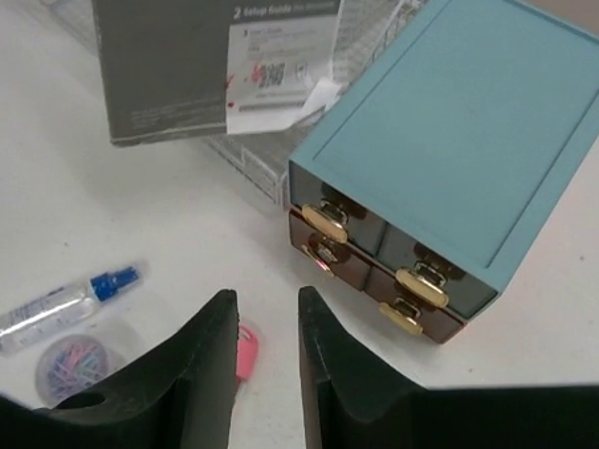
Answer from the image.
i need the depth for point <591, 237>
A rough figure will do.
Around 495 mm
i need the depth for point <284, 335>
A rough figure will do.
Around 454 mm
i need the depth for point <94, 65>
A rough figure will do.
Around 588 mm
i need the depth for point <427, 239>
A rough figure will do.
Around 334 mm
i need the depth for point <575, 99>
A rough figure will do.
Around 380 mm
